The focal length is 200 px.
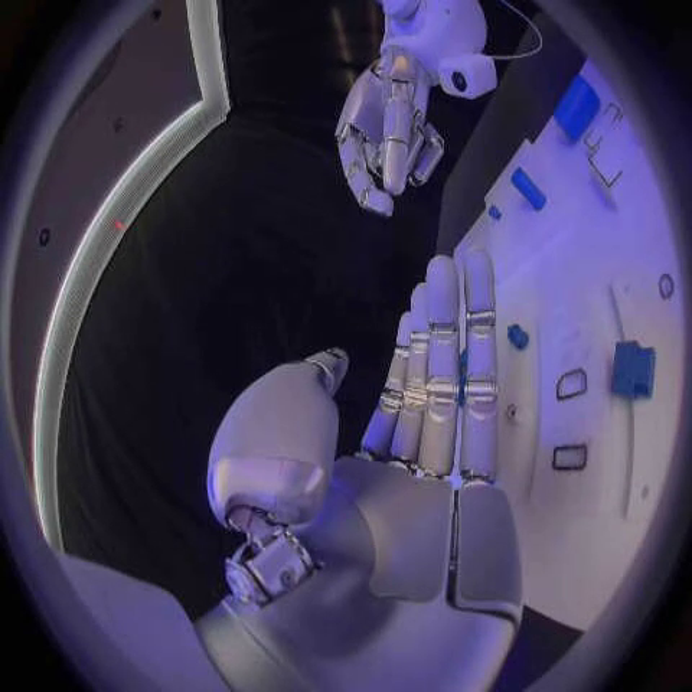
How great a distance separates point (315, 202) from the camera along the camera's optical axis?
0.801 m

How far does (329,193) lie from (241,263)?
478 millimetres

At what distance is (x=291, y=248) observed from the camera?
2.426 ft

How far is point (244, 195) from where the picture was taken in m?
0.778

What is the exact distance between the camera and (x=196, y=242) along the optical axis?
0.697m

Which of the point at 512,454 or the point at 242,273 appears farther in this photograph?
the point at 242,273

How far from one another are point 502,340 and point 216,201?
3.868 ft

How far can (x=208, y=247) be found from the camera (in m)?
0.699

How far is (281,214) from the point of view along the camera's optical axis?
77.2 cm

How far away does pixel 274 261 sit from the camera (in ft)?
2.360

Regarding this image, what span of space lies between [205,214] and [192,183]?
316 millimetres

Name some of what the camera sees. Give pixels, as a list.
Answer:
- board [577, 260]

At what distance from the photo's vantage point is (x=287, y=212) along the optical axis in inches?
30.55

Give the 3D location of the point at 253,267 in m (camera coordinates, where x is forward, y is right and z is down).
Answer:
(0.703, -0.381, -0.251)

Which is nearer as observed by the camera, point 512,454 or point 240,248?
point 512,454

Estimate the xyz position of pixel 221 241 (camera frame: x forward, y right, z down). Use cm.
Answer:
(71.3, -56.4, -37.1)

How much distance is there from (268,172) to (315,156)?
0.259 metres
